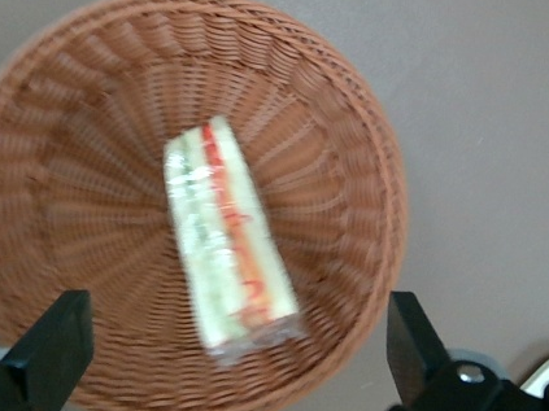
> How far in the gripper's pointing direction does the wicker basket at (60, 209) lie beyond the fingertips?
Close to 0.199 metres.
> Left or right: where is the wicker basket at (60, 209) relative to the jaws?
Hmm, left.
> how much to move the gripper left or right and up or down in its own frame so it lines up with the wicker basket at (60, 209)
Move 0.147 metres left and 0.033 metres down.
